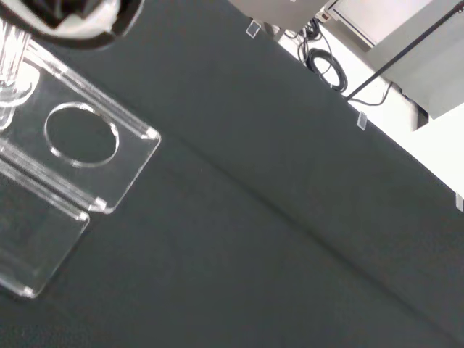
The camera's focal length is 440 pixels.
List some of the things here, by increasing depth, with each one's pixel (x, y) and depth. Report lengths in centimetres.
1. clear acrylic holder: [47, 191]; 44.4 cm
2. coiled black cable: [314, 54]; 226.2 cm

